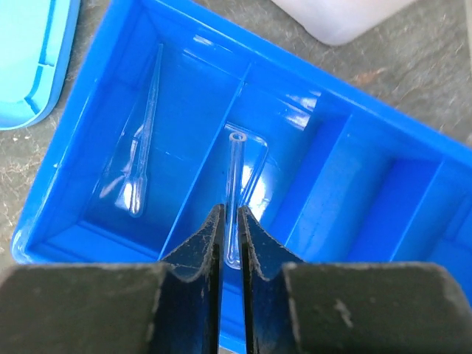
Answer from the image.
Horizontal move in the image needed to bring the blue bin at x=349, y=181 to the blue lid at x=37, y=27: left.
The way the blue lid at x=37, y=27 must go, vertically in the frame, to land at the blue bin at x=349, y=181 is down.
